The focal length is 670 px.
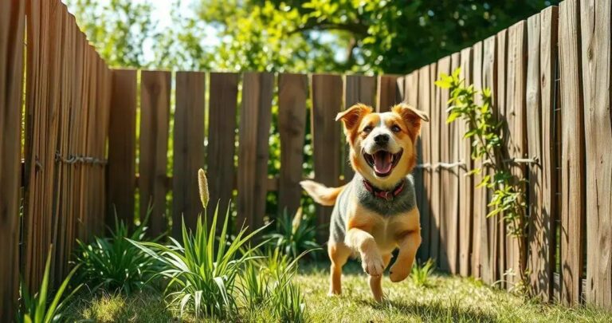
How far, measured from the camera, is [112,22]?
12.5 metres

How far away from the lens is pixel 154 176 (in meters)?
7.64

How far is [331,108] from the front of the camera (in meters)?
7.84

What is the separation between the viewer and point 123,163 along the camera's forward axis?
25.0ft

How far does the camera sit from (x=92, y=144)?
6434mm

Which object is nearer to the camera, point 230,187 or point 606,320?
point 606,320

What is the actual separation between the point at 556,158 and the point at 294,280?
250cm

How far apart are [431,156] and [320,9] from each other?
4710 mm

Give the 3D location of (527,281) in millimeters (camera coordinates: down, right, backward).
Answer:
(932, 1719, -5223)

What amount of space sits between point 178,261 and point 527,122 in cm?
285

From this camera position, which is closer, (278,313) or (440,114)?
(278,313)

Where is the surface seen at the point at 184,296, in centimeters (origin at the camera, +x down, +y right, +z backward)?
(79, -71, -396)

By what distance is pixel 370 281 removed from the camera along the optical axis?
5.04 meters

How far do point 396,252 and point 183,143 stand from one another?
9.00 feet

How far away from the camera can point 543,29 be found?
493 cm

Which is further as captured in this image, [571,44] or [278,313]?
[571,44]

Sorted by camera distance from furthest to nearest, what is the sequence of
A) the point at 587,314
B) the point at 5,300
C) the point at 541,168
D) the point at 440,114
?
the point at 440,114 > the point at 541,168 > the point at 587,314 > the point at 5,300

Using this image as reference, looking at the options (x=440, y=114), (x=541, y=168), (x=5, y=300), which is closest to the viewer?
(x=5, y=300)

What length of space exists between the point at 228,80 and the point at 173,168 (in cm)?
118

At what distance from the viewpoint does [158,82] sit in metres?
7.69

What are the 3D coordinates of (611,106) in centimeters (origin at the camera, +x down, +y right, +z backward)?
(-33, 185, -409)

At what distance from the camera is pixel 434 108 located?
7016 mm

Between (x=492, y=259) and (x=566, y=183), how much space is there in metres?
1.36
